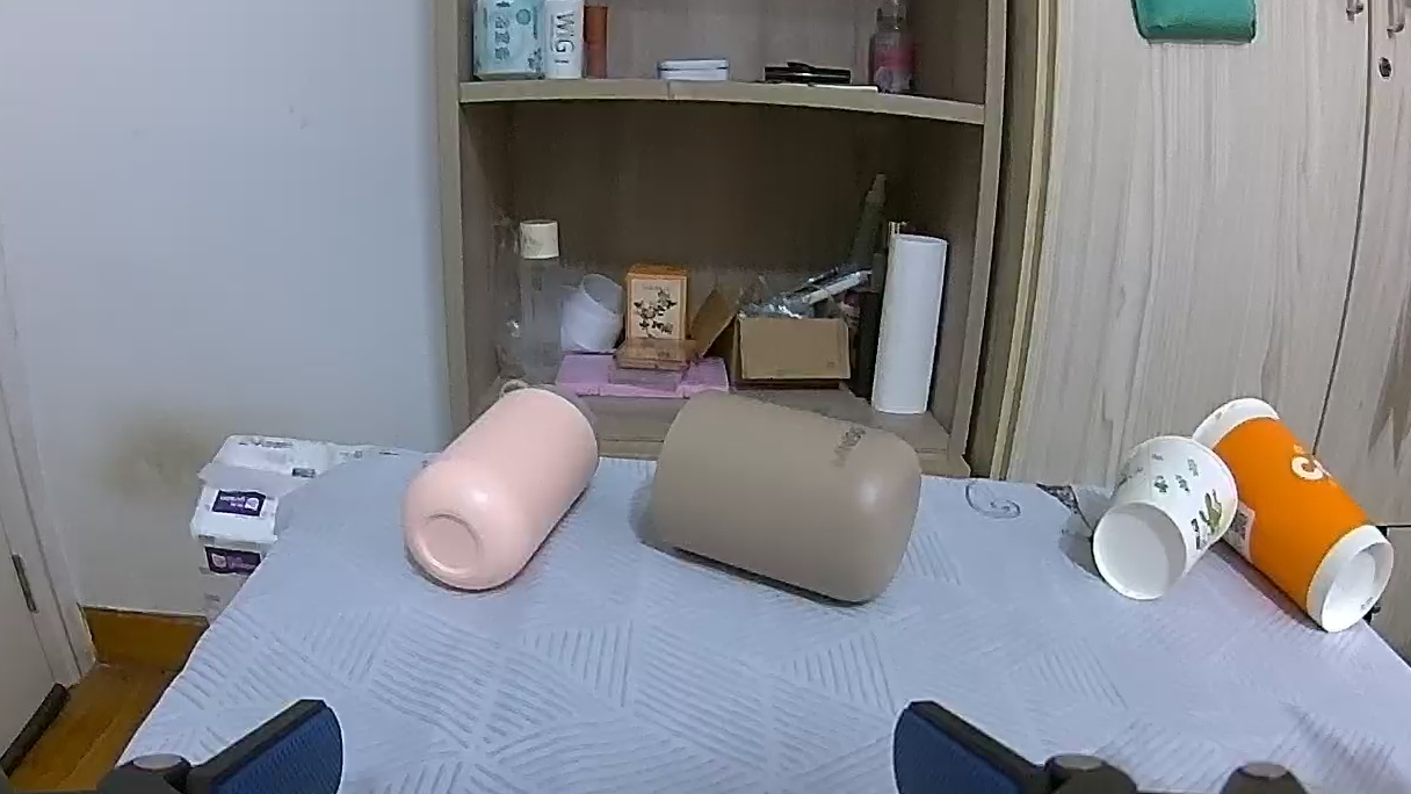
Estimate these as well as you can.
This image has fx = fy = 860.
<question>Excluding the object nearer the left edge of the view, which one remains, the white floral paper cup at pixel (1164, 517) or the large taupe cup at pixel (779, 511)?</question>
<answer>the white floral paper cup</answer>
<question>Going left to right through the image, is the pink cup at pixel (500, 493) the first of the pink cup at pixel (500, 493) and the orange paper cup at pixel (1301, 511) you would count?</question>
<answer>yes</answer>
<question>From the camera's viewpoint, would 'go right of the pink cup at pixel (500, 493)' be a good hint for finding the orange paper cup at pixel (1301, 511)?</question>
<answer>yes</answer>
<question>Would pulling the white floral paper cup at pixel (1164, 517) to the right bring it closer to the centre of the photo?</question>
<answer>no</answer>
